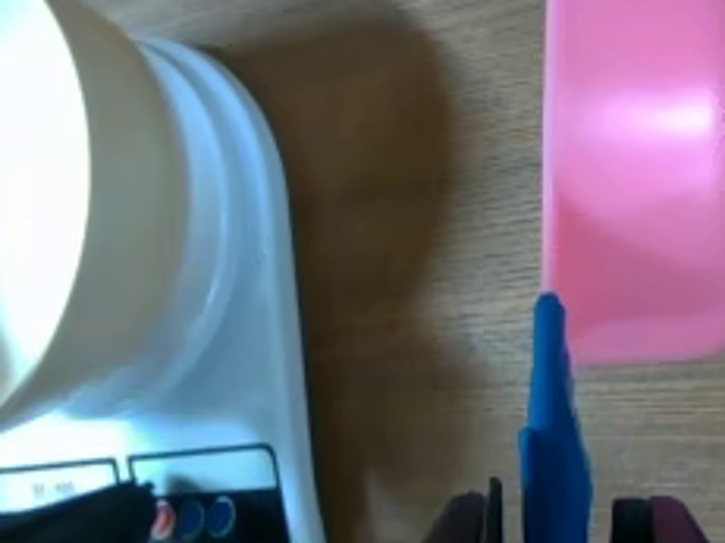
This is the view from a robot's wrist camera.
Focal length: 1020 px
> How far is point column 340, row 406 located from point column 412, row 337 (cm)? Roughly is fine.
about 4 centimetres
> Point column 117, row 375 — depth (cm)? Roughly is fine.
about 38 centimetres
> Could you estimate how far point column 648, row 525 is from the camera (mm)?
about 84 millimetres
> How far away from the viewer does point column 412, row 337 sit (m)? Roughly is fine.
about 0.37 metres
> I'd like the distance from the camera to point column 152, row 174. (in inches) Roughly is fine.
about 13 inches
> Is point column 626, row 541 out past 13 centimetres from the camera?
no
